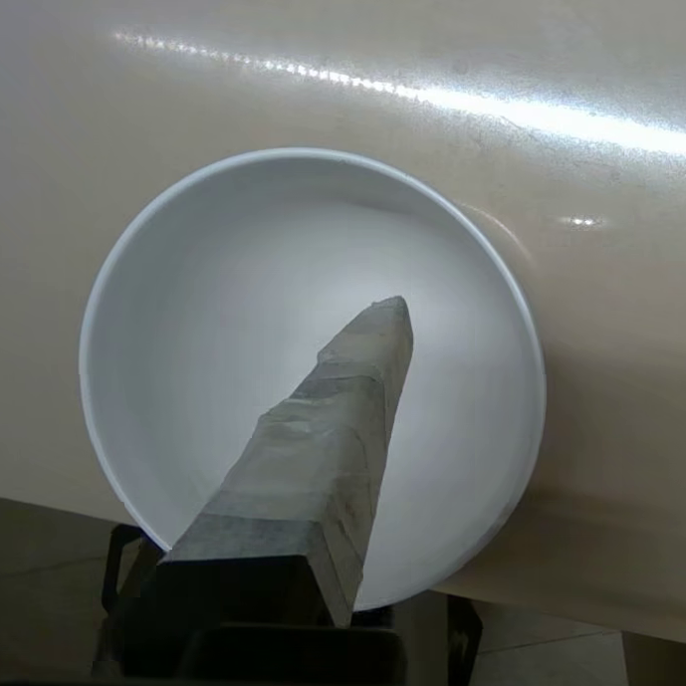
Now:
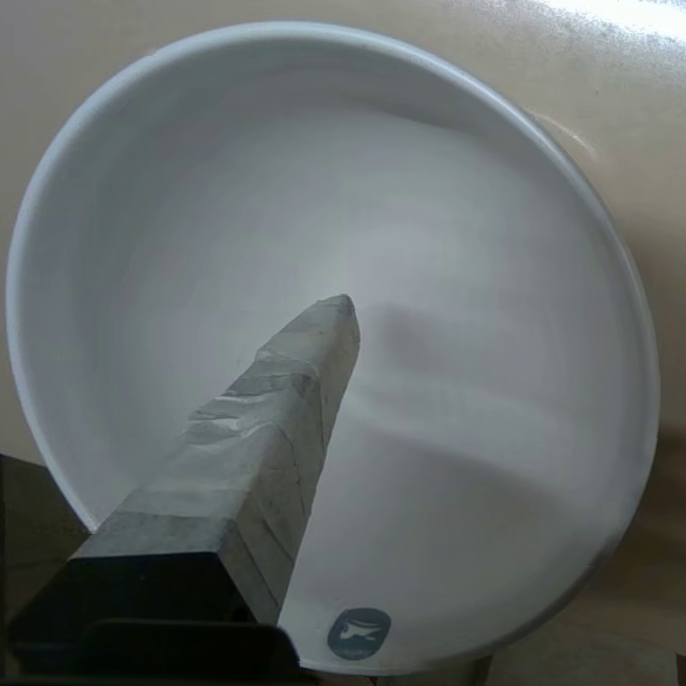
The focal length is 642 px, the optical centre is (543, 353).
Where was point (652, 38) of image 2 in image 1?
[539, 148]
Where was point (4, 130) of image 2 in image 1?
[45, 228]
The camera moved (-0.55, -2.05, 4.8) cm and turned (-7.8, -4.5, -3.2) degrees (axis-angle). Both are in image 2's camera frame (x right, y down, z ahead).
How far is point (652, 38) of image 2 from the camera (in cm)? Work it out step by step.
Match in image 1: (539, 148)
Lens distortion: small
Corrected for the turn = (539, 148) rotated by (7.8, 4.5, 3.2) degrees = (605, 47)
Disparity in x = 605 - 652 = -47 px
Pixels from centre = 605 - 543 = 62 px
Depth = (focal length * move right - pixels from centre * move ahead) / disparity = (642 * (-0.55) - 62 * 4.8) / (-47) = (-353.1 - 297.6) / (-47) = -650.7 / (-47) = 13.8 cm
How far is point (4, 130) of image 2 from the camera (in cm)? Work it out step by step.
Match in image 1: (45, 228)
Lens distortion: too large to triangulate
Estimated depth ≈ 15.6 cm
